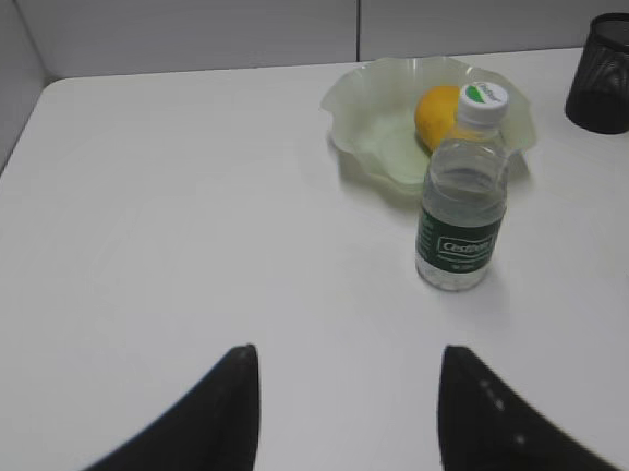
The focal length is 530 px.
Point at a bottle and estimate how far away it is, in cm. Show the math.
Position in the image: (464, 194)
Edges: (425, 180), (506, 191)
Apparent size = sqrt((506 - 425)**2 + (191 - 180)**2) = 82 px
Actual size ~ 5.7 cm
Distance from the camera = focal length * actual size / apparent size = 530 * 5.7 / 82 = 36.8 cm
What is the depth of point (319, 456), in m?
0.351
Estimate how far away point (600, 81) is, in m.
0.566
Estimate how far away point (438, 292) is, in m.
0.443
